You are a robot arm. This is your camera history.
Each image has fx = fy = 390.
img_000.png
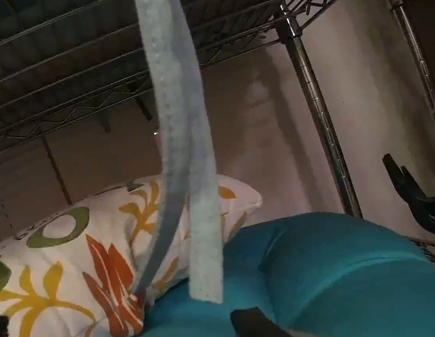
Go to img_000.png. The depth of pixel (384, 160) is 14.3 in.
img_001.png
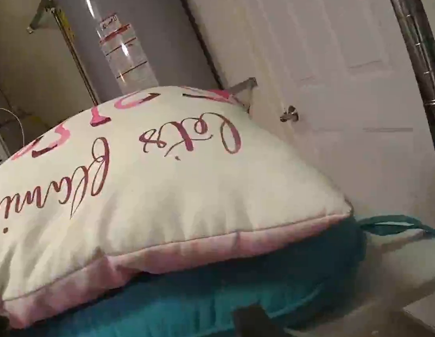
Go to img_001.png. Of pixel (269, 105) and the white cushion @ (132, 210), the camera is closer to the white cushion @ (132, 210).
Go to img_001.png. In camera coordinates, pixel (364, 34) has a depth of 46.7 in.
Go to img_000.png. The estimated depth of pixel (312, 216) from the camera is 19.2 in.
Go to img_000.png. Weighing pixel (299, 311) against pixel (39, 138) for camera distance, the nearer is pixel (299, 311).
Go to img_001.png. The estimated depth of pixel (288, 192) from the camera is 11.5 in.
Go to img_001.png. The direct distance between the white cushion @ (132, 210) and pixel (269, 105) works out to 65.3 in.
